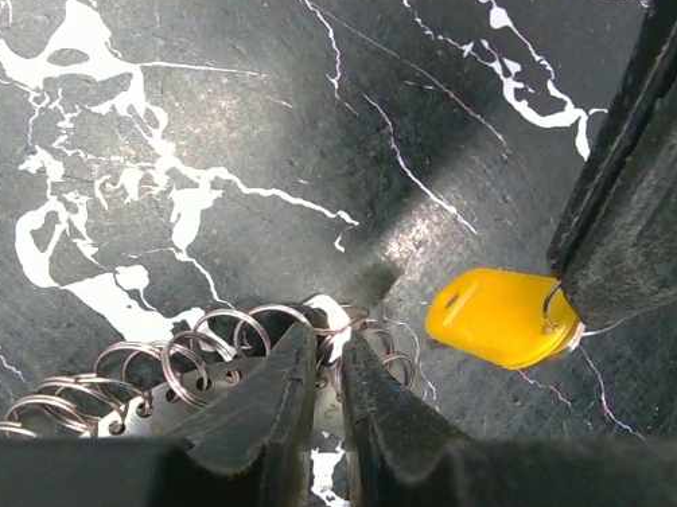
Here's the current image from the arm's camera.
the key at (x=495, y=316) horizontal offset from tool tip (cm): 3.7 to the right
